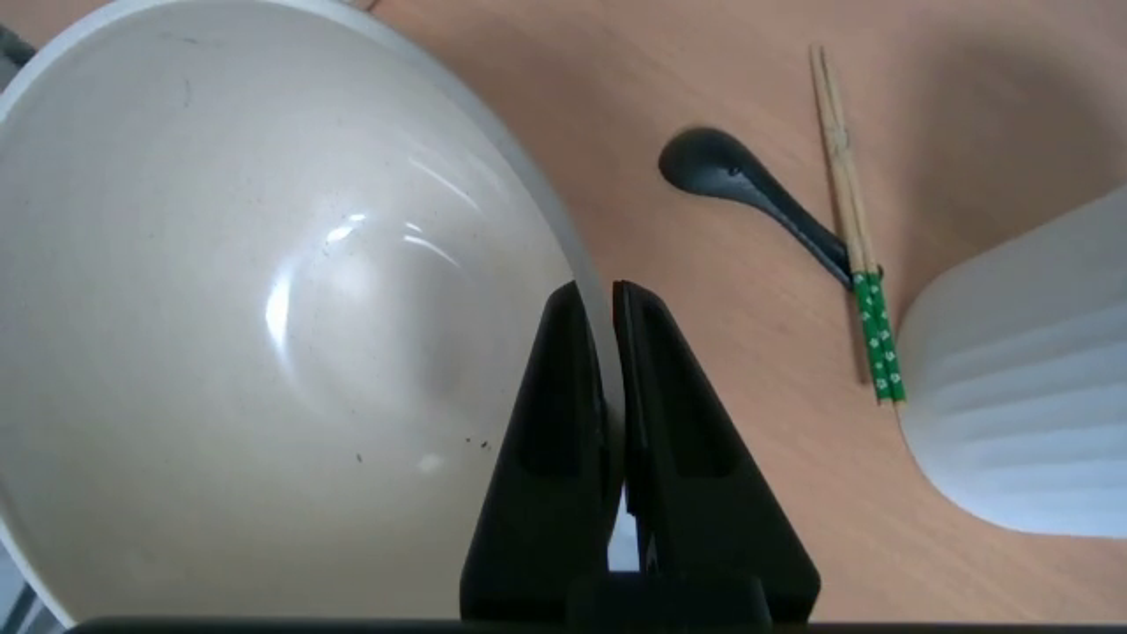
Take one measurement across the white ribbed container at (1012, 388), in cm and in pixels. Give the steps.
True size ≈ 13.7 cm
Opposite edges: (1012, 240), (1012, 529)
Size in pixels = 529 - 240 = 289 px
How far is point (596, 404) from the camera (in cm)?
8.8
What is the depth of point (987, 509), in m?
0.276
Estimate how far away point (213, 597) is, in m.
0.142
